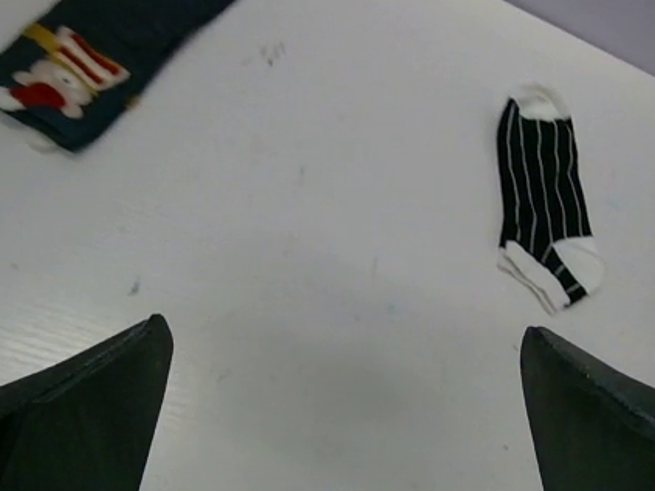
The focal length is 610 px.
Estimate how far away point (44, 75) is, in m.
0.40
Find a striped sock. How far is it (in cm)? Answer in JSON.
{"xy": [548, 250], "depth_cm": 49.7}
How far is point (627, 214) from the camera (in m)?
0.55
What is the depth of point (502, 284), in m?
0.48
